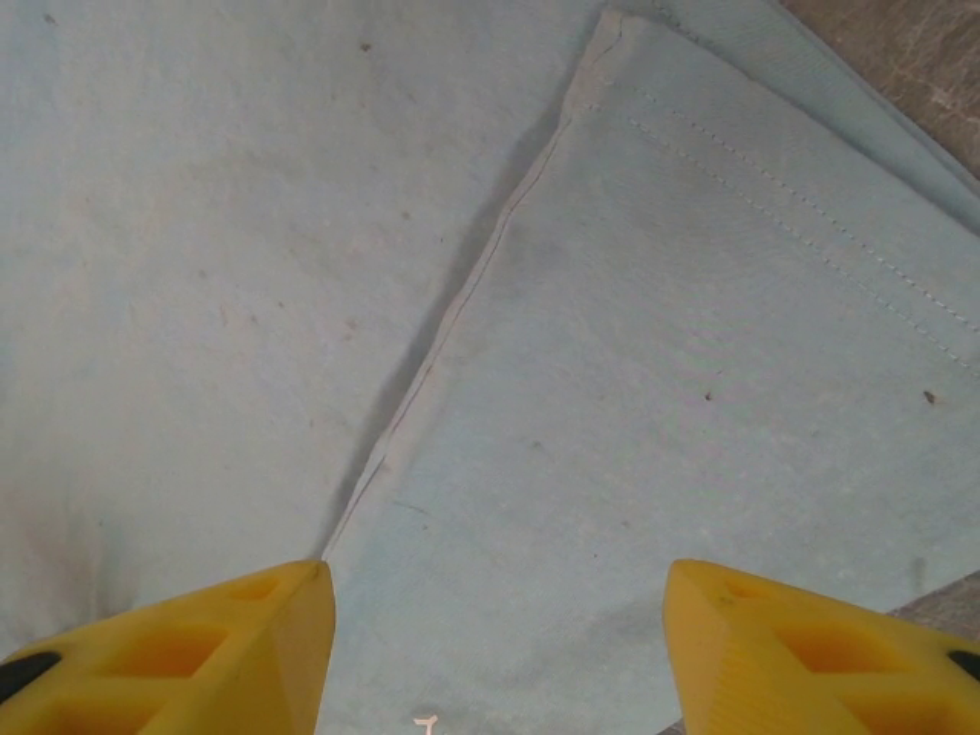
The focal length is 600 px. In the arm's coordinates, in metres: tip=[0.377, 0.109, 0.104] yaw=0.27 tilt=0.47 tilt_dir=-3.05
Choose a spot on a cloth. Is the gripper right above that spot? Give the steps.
Cloth: at (706, 352)
Going straight down, the gripper lands at: (635, 388)
Gap right in the image ≈ 0.017 m
Gap up in the image ≈ 0.013 m
Image right, in the arm's axes = (cos(yaw), sin(yaw)) = (cos(0.27), sin(0.27)) = (0.964, 0.267)
Image up, in the arm's axes = (-sin(yaw), cos(yaw)) = (-0.267, 0.964)
Move = gap right * image right + gap up * image up = 0.017 * (0.964, 0.267) + 0.013 * (-0.267, 0.964) = (0.013, 0.017) m
Goal = tip + move = (0.377, 0.109) + (0.013, 0.017) = (0.390, 0.126) m
Length of the move = sqrt(0.013^2 + 0.017^2) = 0.021 m
Lined up (within 0.02 m)? 0.021 >= 0.02, so no
